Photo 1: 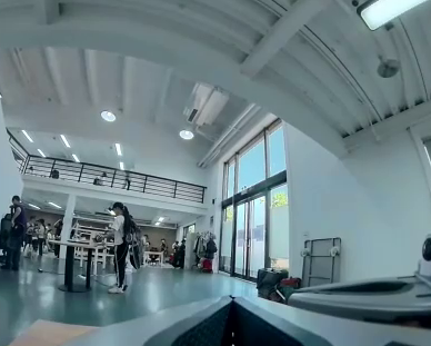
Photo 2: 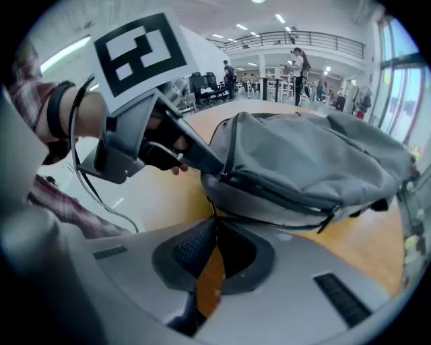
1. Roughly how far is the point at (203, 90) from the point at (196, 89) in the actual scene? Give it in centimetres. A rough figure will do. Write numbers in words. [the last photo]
Twenty-eight centimetres.
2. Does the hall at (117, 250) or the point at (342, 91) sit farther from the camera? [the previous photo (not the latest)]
The hall at (117, 250).
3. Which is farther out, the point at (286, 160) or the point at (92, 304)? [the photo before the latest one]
The point at (286, 160).
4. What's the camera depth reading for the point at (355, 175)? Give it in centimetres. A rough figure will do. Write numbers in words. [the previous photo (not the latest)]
Two hundred nine centimetres.
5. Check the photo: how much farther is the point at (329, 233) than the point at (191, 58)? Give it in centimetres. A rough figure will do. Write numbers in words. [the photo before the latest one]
Seventy-five centimetres.
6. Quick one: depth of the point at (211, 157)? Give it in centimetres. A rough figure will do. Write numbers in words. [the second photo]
Thirteen centimetres.
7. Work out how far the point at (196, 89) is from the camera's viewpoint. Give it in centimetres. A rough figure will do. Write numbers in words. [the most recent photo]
Two hundred fifty-nine centimetres.
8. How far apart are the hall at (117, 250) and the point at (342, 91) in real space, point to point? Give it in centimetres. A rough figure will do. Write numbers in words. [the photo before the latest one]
Four hundred one centimetres.
